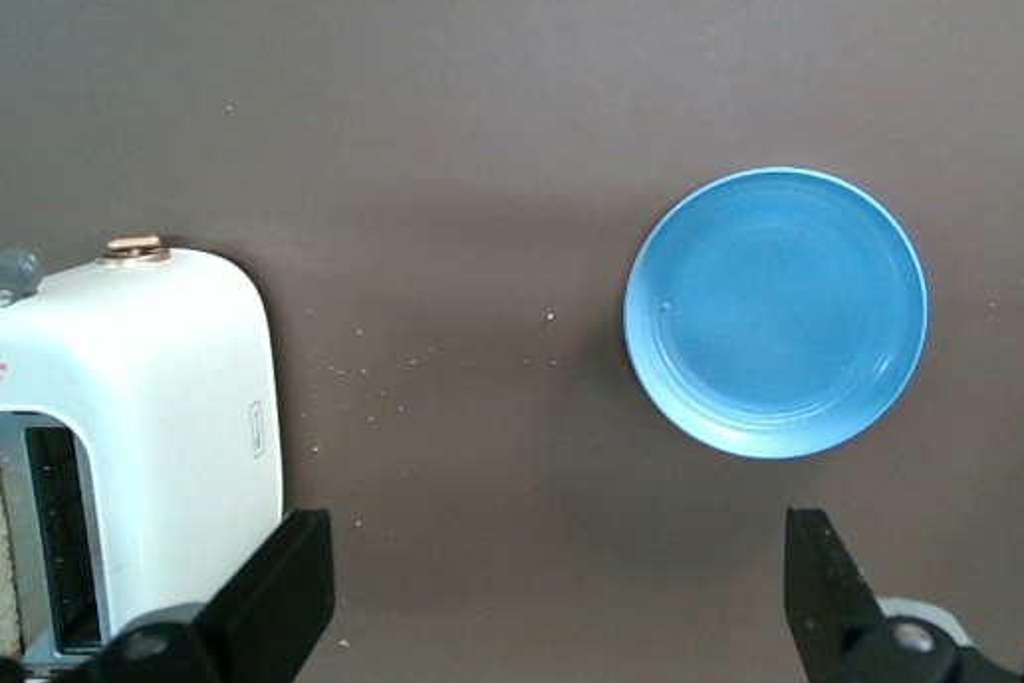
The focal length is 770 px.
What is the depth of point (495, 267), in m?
0.529
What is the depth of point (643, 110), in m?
0.510
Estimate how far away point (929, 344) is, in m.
0.531
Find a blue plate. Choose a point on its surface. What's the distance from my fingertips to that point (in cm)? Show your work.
Where the fingertips would meet: pixel (561, 525), depth ≈ 16.4 cm
Blue plate: pixel (776, 306), depth ≈ 52.1 cm
Forward = object depth − fingertip depth = 52.1 − 16.4 = 35.7 cm
Right of the fingertips ≈ 12.3 cm
Down from the fingertips ≈ -1.3 cm
Total distance = √(forward² + right² + down²) = √(35.7² + 12.3² + (-1.3)²) = 37.8 cm
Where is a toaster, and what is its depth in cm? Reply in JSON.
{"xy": [124, 439], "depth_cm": 38.6}
